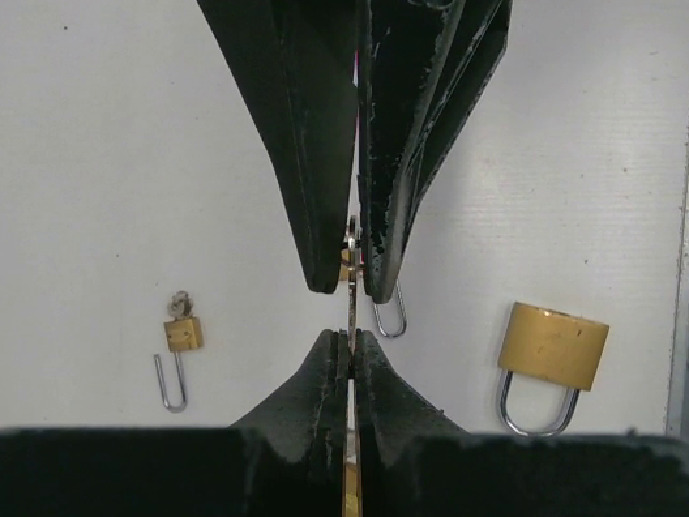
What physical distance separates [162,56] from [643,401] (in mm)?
470

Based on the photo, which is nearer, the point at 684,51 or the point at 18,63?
the point at 684,51

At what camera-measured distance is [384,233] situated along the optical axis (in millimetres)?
116

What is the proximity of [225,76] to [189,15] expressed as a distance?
61 mm

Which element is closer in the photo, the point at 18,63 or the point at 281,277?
the point at 281,277

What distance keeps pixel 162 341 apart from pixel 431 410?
15.78 inches

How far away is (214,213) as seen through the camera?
0.432 m

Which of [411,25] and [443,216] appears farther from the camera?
[443,216]

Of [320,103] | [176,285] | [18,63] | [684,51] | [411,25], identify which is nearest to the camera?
[411,25]

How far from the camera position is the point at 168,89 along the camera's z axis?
1.440 feet

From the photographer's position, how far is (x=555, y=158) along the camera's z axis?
0.375 m

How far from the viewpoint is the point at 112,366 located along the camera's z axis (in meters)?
0.456

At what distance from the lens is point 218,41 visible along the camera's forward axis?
0.098 meters

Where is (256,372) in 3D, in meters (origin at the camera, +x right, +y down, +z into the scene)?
(-0.074, 0.096, 0.427)

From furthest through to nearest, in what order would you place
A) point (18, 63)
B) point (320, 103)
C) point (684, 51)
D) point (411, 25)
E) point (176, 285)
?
point (18, 63) > point (176, 285) > point (684, 51) > point (320, 103) > point (411, 25)

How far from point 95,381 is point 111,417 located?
0.114 feet

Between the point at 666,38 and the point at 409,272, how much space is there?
0.245 meters

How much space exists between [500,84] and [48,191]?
1.306 feet

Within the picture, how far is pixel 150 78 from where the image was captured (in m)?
0.442

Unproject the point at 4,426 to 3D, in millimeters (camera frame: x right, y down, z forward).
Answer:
(-324, 160, 482)

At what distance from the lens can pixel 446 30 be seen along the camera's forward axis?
0.086 metres

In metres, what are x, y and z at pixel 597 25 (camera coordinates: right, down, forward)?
(0.182, -0.167, 0.368)

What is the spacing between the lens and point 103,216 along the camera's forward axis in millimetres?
454
